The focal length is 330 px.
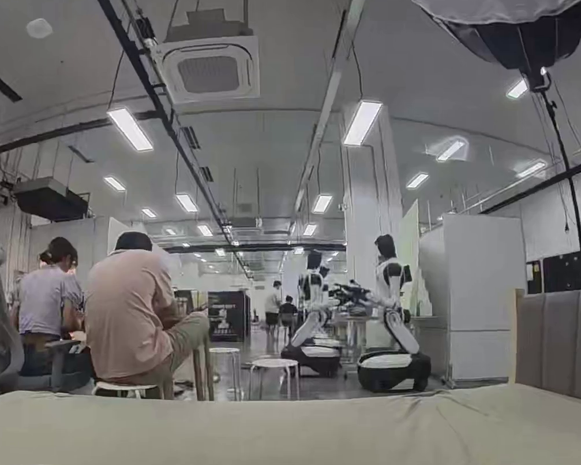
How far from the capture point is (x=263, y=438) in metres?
0.606

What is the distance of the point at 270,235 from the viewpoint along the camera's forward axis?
8431mm

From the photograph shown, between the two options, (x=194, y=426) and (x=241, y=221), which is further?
(x=241, y=221)

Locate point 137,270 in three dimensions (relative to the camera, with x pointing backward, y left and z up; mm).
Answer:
(-1350, 675, -144)

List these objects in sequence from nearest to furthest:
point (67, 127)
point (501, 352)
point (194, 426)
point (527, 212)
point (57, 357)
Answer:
point (194, 426) → point (57, 357) → point (501, 352) → point (67, 127) → point (527, 212)

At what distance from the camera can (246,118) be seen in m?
6.426

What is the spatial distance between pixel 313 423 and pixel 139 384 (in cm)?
85.0

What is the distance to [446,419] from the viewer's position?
0.698m

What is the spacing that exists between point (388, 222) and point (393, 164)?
120.9 centimetres

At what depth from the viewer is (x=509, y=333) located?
111.99 inches

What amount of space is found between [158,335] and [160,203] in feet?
23.473

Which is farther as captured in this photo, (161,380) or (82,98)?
(82,98)

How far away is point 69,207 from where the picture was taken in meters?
5.856

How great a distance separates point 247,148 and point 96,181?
11.709ft

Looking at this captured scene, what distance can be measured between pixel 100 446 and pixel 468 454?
2.467ft

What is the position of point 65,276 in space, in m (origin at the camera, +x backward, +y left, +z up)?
(-1.514, 1.225, -0.177)

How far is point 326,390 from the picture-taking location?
2.926m

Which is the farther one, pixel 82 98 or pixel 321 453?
pixel 82 98

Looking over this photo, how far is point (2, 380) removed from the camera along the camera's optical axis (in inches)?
41.09

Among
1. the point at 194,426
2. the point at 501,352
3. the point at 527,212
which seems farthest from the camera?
the point at 527,212

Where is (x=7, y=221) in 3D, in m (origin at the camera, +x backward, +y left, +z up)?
(-5.315, 5.908, 0.651)

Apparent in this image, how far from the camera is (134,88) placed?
496.0cm

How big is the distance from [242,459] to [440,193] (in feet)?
26.541
